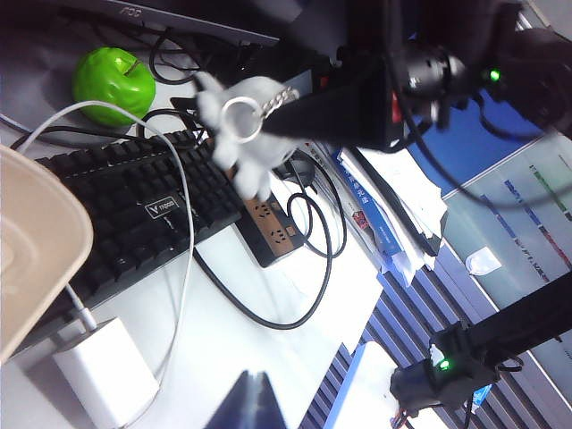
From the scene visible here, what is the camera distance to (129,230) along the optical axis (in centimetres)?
37.9

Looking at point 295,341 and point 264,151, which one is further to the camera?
point 295,341

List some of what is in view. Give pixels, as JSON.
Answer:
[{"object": "metal keyring", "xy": [239, 119]}]

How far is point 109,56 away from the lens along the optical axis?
41.8 centimetres

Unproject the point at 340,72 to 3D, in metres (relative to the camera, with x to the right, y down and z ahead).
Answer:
(0.035, -0.105, 0.300)

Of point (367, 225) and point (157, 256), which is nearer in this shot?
point (157, 256)

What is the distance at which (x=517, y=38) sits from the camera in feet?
0.991

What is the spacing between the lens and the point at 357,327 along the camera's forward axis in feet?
2.083

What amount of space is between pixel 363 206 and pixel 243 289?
37.1 centimetres

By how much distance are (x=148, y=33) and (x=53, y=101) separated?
0.269 meters

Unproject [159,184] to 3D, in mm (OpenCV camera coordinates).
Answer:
(-144, -33, 435)

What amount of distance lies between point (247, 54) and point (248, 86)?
0.496m

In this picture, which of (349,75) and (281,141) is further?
(349,75)

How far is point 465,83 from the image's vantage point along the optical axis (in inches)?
12.20

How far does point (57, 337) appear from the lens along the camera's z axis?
317 mm

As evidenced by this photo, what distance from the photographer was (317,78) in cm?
30.6

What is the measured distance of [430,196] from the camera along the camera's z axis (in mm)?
894

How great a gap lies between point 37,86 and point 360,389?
0.531 m
